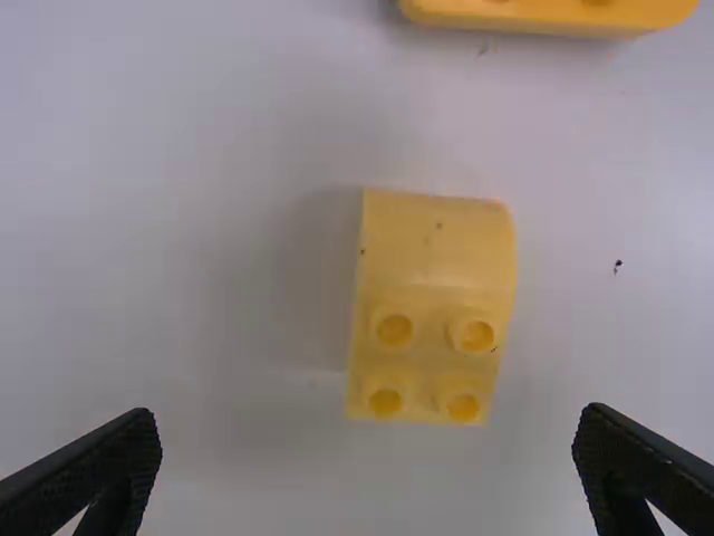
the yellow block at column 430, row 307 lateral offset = right 0.5 in
